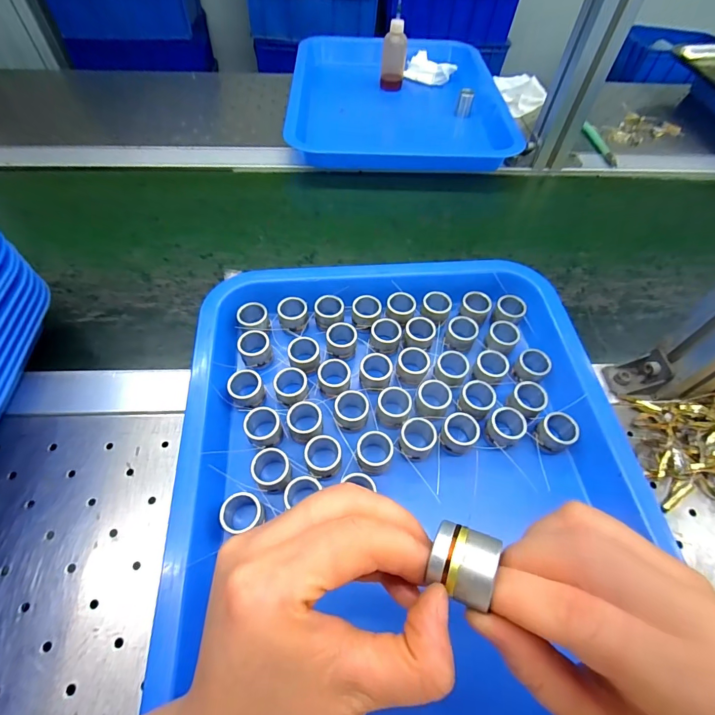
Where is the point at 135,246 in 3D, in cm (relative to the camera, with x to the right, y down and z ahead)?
(-23.2, -11.6, 41.1)

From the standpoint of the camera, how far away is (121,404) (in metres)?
0.309

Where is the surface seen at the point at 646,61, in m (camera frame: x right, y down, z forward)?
(1.095, -1.121, 1.489)

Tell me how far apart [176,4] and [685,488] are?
1826 mm

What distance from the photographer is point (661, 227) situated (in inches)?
19.14

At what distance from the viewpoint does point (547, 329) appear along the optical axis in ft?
1.082

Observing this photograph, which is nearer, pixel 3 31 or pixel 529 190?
pixel 529 190

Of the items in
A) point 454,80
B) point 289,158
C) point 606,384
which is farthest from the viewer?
point 454,80

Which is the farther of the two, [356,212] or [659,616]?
[356,212]

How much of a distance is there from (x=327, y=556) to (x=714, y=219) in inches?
24.98

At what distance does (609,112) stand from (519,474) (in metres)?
0.633

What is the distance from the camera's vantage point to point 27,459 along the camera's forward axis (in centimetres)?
28.1

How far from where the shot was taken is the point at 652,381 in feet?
1.069

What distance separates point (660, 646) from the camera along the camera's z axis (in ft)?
0.371

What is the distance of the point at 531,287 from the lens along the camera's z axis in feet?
1.121

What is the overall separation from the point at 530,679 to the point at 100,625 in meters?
0.237

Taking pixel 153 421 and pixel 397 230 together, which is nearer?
pixel 153 421

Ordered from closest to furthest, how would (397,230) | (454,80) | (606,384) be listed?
(606,384)
(397,230)
(454,80)

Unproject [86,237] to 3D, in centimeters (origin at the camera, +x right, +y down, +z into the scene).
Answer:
(-29.1, -12.9, 42.2)

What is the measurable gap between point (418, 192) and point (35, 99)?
1723 millimetres

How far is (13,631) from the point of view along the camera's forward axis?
227mm

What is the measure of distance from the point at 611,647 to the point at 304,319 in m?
0.278

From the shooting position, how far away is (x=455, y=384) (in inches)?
12.30
